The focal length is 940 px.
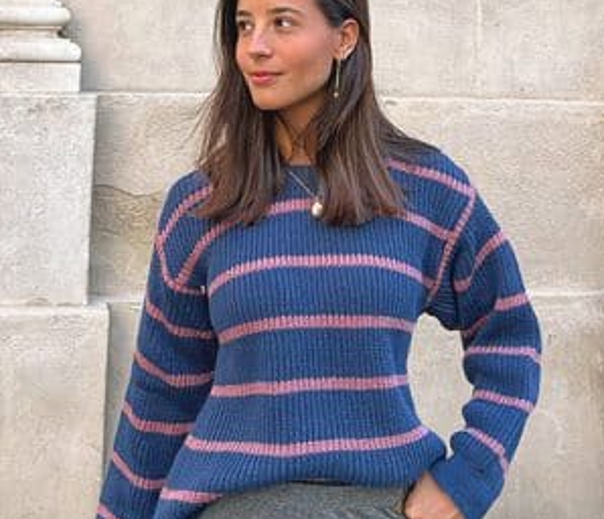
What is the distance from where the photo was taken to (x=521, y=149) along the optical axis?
401 cm

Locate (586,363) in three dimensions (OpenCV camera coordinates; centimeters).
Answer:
(120, 44, 401)

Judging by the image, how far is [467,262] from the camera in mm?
1621

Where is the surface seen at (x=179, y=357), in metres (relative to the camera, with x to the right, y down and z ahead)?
(-0.21, 0.17, 1.65)

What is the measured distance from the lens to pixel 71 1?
12.3ft

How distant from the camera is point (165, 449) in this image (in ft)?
5.44

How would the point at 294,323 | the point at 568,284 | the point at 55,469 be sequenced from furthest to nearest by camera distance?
the point at 568,284 → the point at 55,469 → the point at 294,323

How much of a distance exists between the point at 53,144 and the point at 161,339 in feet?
6.72

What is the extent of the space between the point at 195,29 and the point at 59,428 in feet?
5.42

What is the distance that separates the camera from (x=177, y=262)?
160 centimetres

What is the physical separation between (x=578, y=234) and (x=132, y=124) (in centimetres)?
195

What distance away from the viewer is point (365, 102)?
1602 millimetres

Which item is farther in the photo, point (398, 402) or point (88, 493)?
point (88, 493)

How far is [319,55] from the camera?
61.0 inches

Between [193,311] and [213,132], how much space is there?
315 millimetres

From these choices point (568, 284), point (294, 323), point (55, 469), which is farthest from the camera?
point (568, 284)

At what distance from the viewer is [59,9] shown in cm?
361

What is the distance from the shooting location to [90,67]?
148 inches

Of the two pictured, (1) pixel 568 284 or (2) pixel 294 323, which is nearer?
(2) pixel 294 323

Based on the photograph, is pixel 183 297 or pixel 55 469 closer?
pixel 183 297

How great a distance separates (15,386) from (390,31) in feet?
6.80

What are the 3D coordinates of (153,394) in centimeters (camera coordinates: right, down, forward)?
(-26, 23, 165)

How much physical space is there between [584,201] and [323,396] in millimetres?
2891
